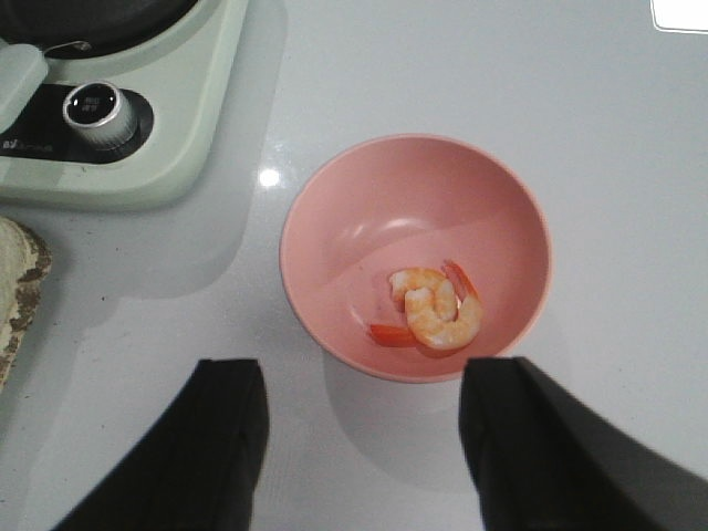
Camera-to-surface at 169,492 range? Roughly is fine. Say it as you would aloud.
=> eight centimetres
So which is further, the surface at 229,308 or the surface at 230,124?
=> the surface at 230,124
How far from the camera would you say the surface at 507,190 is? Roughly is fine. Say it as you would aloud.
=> twenty-nine centimetres
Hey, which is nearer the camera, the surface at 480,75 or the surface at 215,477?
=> the surface at 215,477
